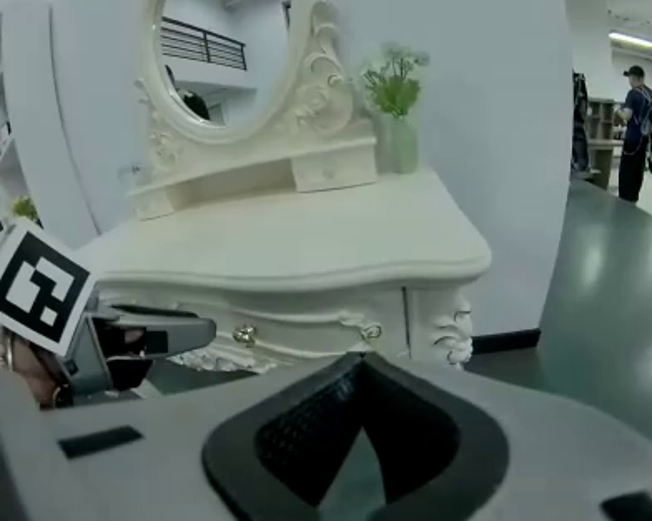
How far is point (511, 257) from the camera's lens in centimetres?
63.6

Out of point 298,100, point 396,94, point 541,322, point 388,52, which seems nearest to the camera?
point 388,52

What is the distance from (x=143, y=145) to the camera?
2.256ft

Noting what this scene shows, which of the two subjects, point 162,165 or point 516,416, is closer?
point 516,416

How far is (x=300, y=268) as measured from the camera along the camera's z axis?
25.9 cm

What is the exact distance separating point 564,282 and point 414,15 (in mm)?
1417

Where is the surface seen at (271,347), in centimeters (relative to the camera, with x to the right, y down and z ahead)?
(-7.3, 11.5, 33.2)

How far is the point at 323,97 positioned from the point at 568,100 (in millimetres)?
630

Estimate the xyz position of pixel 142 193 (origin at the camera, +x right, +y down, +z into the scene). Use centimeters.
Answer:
(-52.7, -17.3, 63.1)

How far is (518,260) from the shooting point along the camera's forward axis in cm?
63.6

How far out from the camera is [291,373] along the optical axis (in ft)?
0.311

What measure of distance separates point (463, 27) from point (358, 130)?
13.87 inches

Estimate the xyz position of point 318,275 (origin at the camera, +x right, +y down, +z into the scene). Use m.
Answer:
(-0.007, 0.015, 0.245)

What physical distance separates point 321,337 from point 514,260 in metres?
0.678

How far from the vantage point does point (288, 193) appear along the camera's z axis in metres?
0.542

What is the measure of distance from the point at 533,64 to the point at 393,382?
73.6 centimetres

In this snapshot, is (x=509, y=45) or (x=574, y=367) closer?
(x=509, y=45)

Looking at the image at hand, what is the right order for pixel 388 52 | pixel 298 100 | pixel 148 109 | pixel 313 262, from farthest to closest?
pixel 148 109 > pixel 298 100 > pixel 388 52 > pixel 313 262

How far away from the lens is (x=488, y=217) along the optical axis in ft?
1.936

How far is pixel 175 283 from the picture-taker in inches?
12.61

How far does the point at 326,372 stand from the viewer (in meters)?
0.095

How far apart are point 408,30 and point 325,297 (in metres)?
0.586

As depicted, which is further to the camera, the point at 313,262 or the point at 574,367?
the point at 574,367
